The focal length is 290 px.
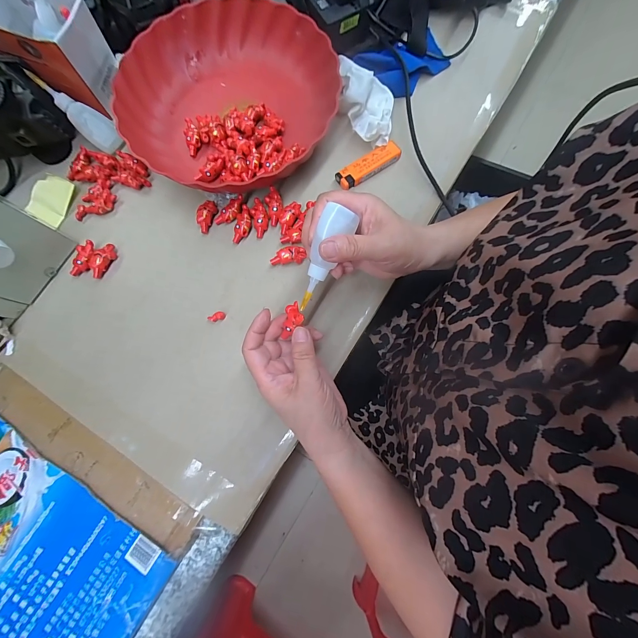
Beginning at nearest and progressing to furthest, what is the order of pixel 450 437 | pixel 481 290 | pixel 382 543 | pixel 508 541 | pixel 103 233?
pixel 508 541 < pixel 450 437 < pixel 481 290 < pixel 382 543 < pixel 103 233

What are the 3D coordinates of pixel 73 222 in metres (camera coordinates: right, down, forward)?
(-0.296, -0.117, 0.349)

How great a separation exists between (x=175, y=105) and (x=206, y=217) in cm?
17.0

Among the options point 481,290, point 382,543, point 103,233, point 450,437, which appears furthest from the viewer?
point 103,233

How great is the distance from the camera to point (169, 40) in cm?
35.4

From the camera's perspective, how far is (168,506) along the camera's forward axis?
0.917ft

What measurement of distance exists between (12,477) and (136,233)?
0.278m

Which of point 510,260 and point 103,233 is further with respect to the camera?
point 103,233

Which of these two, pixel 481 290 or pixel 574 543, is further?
pixel 481 290

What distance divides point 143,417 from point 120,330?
10.0cm

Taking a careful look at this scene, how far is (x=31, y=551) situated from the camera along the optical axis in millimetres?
274

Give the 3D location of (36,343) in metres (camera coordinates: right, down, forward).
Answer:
(-0.312, 0.027, 0.319)

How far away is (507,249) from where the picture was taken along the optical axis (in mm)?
212

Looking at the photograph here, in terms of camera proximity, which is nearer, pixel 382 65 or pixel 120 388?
pixel 120 388

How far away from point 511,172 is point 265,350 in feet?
3.739

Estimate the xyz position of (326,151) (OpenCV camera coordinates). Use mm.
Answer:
(9, -203, 351)

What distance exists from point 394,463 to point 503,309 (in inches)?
11.29

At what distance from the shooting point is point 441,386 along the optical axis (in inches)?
8.22

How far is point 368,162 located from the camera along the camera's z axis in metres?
0.335

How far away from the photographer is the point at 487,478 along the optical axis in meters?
0.167

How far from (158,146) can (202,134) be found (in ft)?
0.190

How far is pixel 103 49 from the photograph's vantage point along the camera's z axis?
0.336 meters

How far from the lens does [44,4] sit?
30.1 cm
